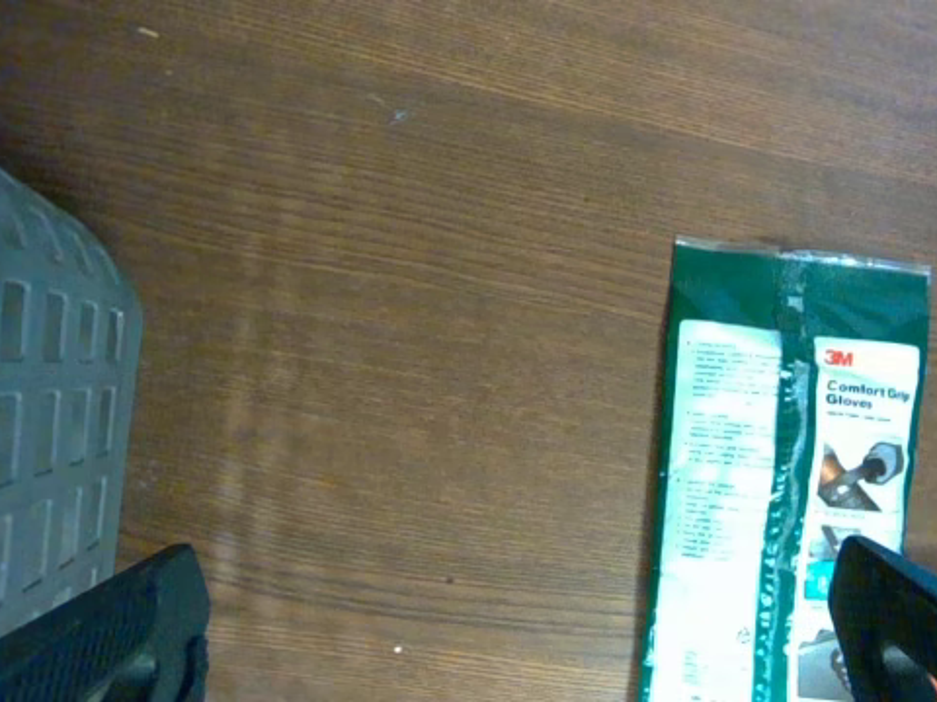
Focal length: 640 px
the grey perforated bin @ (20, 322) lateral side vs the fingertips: Left
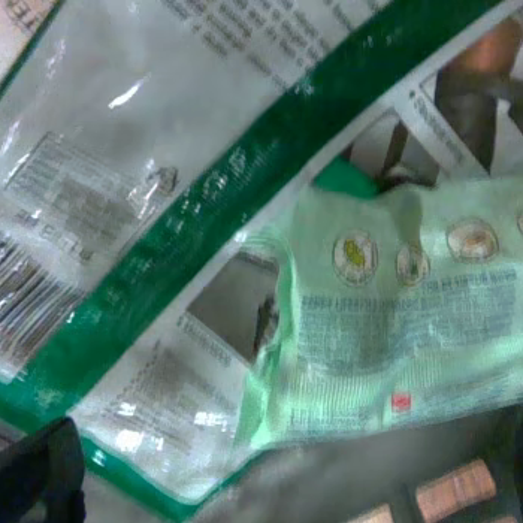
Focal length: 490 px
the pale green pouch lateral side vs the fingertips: Right
